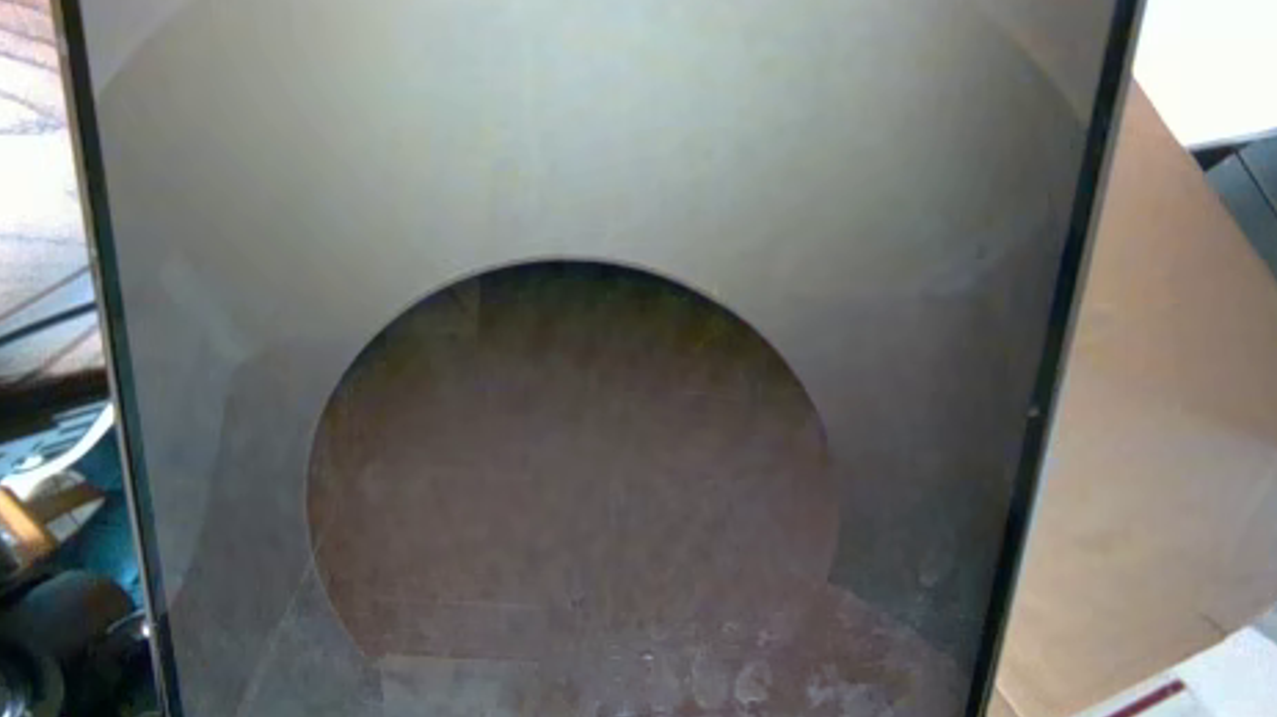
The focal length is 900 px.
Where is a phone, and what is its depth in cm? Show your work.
Position in the image: (591, 230)
Edge pixels: (125, 446), (1041, 446)
Size in the image = 1041 − 125 = 916 px
Actual size ≈ 7.9 cm
Depth = focal length × actual size ÷ size in the image = 900 × 7.9 ÷ 916 = 7.8 cm
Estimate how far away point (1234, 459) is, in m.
0.81
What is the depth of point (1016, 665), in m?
0.88
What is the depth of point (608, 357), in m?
0.07
